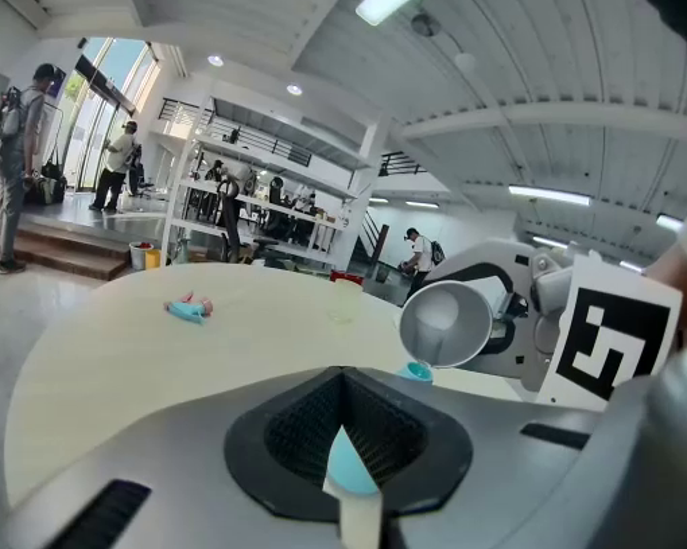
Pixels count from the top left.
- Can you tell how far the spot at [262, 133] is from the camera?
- I'd say 2067 mm.
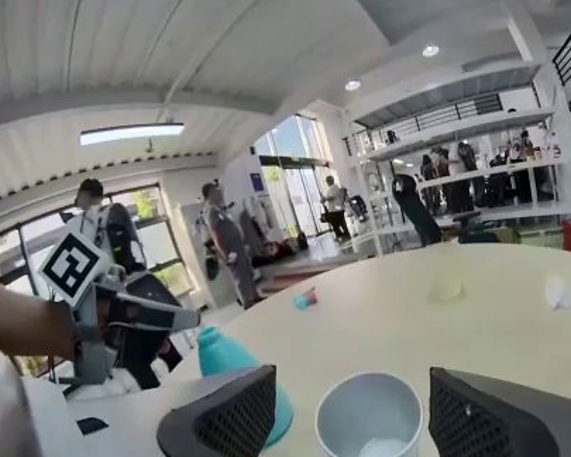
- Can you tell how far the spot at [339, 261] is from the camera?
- I'd say 3189 mm.
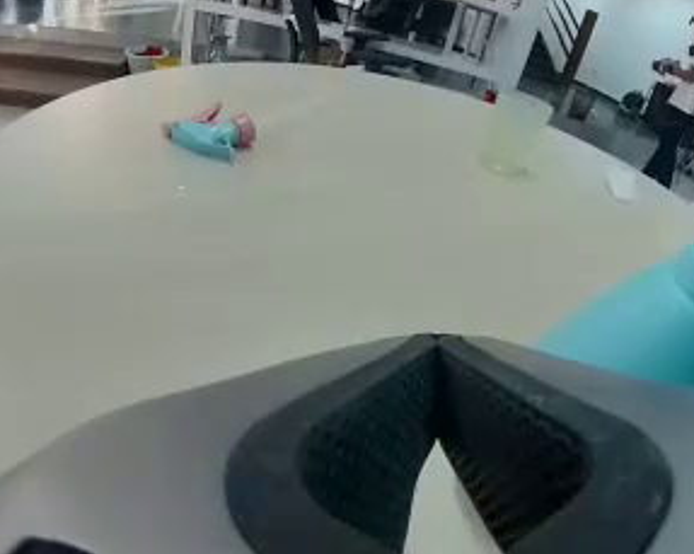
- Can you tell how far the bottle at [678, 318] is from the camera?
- I'd say 87 mm.
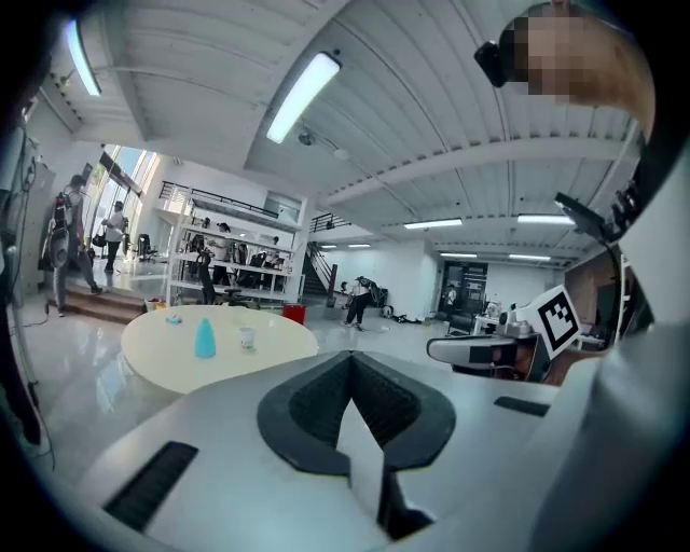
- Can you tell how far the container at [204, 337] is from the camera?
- I'd say 454 mm.
